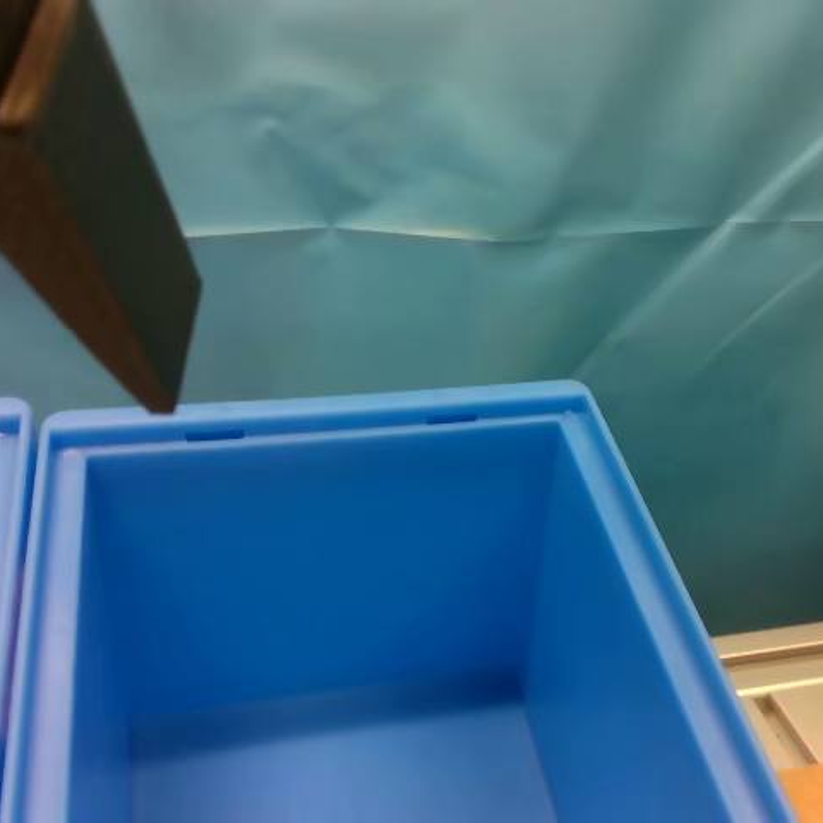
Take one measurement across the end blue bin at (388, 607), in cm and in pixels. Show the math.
Physical size ≈ 15.2 cm
Edges: (24, 602), (690, 602)
Apparent size = 690 - 24 = 666 px
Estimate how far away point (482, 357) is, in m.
0.494
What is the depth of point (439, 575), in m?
0.342
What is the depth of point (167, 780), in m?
0.338
